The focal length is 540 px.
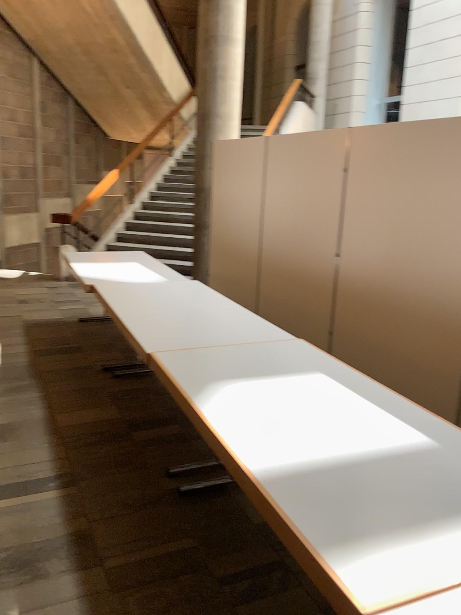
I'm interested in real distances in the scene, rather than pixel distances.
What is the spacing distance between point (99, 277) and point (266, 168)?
1.82m

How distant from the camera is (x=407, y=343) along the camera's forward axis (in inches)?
133

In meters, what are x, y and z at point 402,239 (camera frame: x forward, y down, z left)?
(3.36, -0.42, -1.06)

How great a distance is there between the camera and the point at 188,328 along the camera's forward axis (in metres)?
3.01

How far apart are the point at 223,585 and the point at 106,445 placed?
4.14 ft

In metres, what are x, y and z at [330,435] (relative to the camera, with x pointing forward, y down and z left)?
(1.84, 0.43, -0.34)

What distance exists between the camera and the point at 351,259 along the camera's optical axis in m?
3.84

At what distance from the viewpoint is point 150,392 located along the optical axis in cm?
395

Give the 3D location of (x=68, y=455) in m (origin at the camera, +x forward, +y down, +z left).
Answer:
(3.04, 0.83, 0.91)

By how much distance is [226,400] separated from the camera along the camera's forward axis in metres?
2.10

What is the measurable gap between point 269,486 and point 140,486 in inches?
56.3

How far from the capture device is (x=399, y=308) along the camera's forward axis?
135 inches

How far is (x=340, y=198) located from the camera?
390 cm

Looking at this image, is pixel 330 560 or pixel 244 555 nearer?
pixel 330 560

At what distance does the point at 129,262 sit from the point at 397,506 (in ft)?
12.7

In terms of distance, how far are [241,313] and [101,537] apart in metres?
1.58

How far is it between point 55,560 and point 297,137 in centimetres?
349

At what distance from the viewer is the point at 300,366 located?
8.18 feet

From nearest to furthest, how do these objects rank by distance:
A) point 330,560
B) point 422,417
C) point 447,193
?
point 330,560
point 422,417
point 447,193

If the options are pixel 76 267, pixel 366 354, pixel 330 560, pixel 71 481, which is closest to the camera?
pixel 330 560

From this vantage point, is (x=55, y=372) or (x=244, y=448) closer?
(x=244, y=448)

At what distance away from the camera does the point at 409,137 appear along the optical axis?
3.24 meters

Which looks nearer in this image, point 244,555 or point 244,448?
point 244,448
